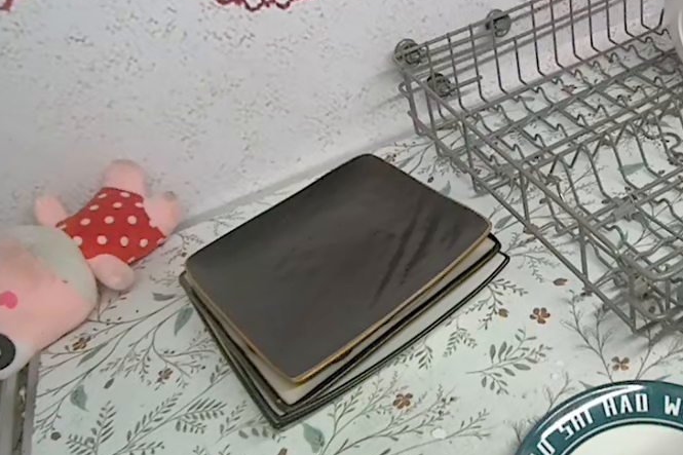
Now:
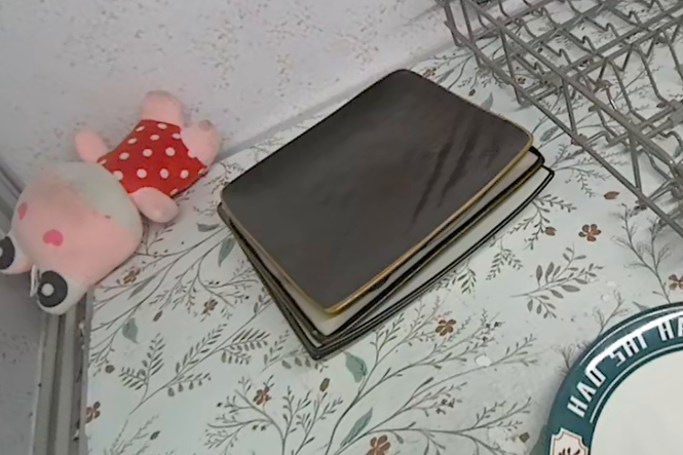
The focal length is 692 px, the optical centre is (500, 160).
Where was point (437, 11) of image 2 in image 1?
[399, 101]
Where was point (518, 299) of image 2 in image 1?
[472, 375]
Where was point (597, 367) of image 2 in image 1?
[547, 439]
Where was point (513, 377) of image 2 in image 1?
[467, 449]
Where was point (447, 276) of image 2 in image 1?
[405, 352]
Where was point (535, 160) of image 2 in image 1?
[492, 245]
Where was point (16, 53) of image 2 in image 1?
out of view
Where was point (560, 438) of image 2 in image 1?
out of view
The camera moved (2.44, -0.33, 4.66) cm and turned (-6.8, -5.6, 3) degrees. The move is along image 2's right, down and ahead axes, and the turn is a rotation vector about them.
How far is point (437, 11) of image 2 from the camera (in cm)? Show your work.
Match in image 1: (399, 101)
Lens distortion: small, but non-square pixels can throw off triangulation
Estimated depth ≈ 80.1 cm
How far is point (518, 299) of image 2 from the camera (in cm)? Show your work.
Match in image 1: (472, 375)
Lens distortion: small, but non-square pixels can throw off triangulation
Estimated depth ≈ 50.0 cm
